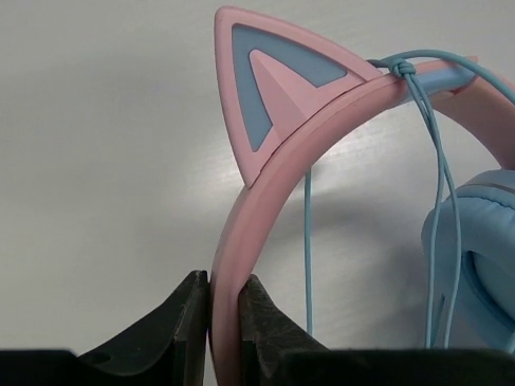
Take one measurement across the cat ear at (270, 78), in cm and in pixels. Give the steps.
Real size: about 4.0 cm
Edges: (217, 14), (306, 120)
Size in pixels = sqrt((306 - 217)^2 + (120 - 14)^2) = 138 px
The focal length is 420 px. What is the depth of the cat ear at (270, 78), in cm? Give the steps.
Depth = focal length * real size / size in pixels = 420 * 4.0 / 138 = 12.2 cm
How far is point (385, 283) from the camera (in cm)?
21.8
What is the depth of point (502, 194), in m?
0.131
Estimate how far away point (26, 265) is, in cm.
22.1
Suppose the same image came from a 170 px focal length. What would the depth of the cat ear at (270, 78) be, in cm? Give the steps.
Depth = focal length * real size / size in pixels = 170 * 4.0 / 138 = 4.9 cm
